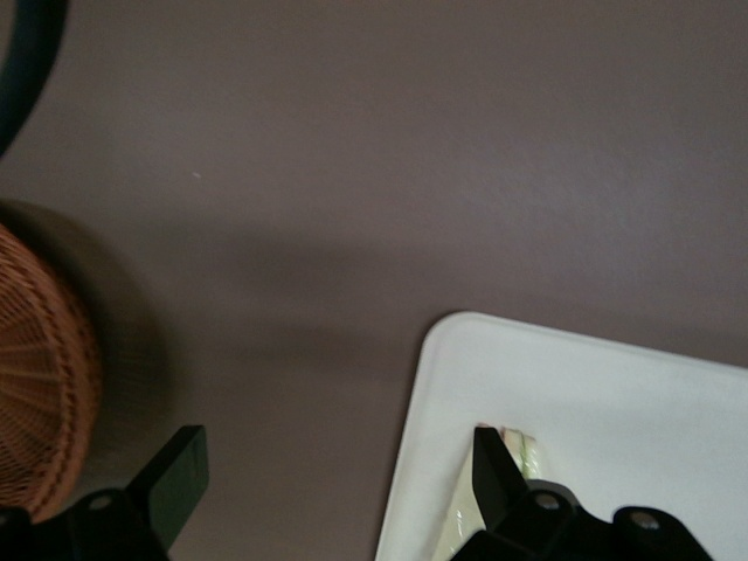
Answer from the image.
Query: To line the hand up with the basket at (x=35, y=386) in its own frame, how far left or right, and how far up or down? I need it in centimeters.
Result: The in-plane displacement from the gripper axis to the basket at (x=35, y=386) amounts to 26.1 cm left and 6.0 cm down.
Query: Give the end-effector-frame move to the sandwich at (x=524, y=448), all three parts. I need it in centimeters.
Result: Shift 12.5 cm right, 9.9 cm down and 16.4 cm forward.
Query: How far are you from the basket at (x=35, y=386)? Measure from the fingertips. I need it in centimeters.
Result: 33.0 cm in a straight line.
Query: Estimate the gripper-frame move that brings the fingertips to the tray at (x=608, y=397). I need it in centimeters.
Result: In the gripper's frame, the offset from the fingertips to the tray at (x=608, y=397) is 18.5 cm right, 5.8 cm down and 16.3 cm forward.
